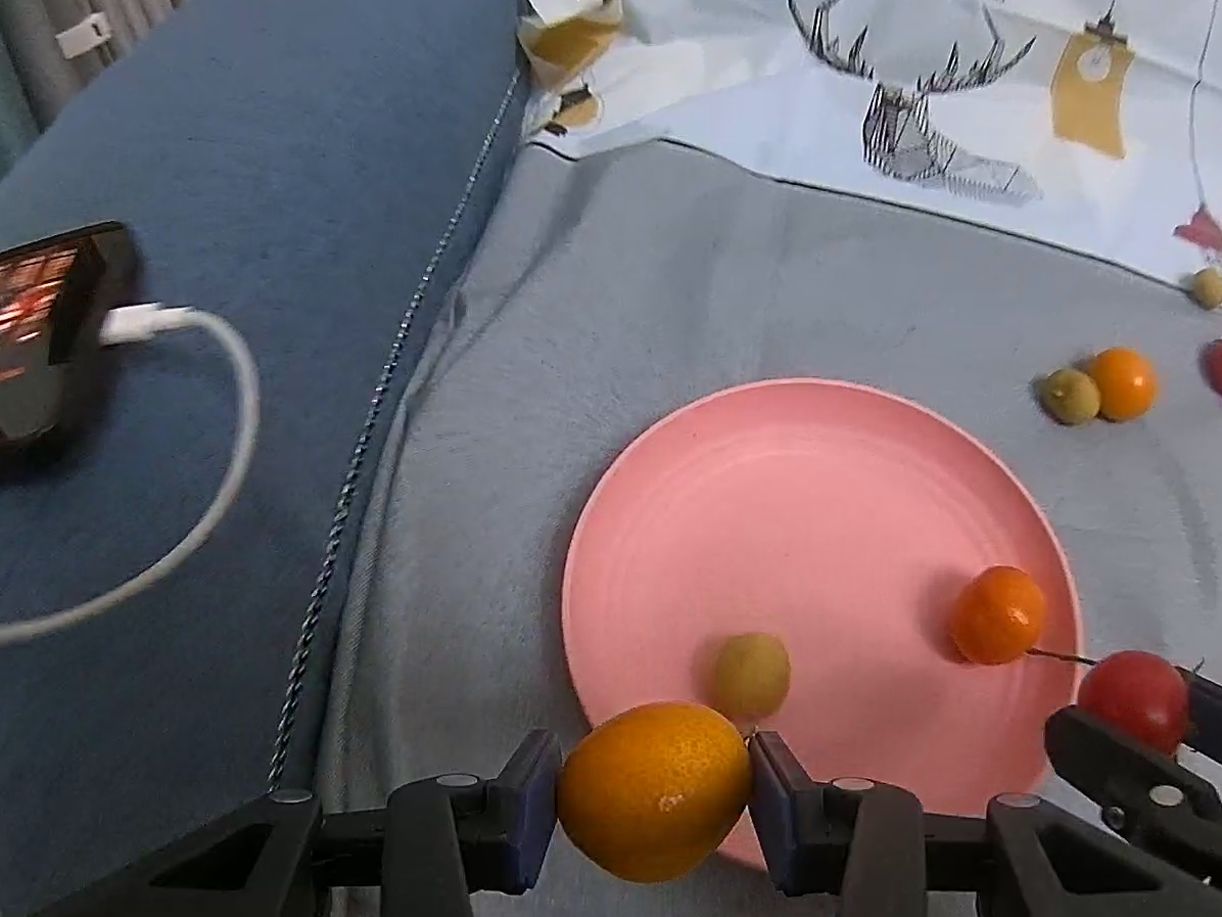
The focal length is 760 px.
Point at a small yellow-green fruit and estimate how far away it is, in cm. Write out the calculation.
Location: (753, 675)
Edges: (707, 669), (787, 689)
Size in the image = √((787 - 707)² + (689 - 669)²) = 82 px
True size ≈ 2.9 cm
Depth = focal length · true size / size in the image = 760 · 2.9 / 82 = 26.9 cm
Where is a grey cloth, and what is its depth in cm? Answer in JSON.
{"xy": [731, 291], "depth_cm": 36.3}
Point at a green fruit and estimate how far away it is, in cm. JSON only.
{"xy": [1211, 286], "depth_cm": 36.9}
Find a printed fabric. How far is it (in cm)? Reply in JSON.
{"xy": [935, 87], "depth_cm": 43.8}
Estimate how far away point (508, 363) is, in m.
0.322
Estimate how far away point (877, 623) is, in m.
0.286
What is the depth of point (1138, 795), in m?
0.131
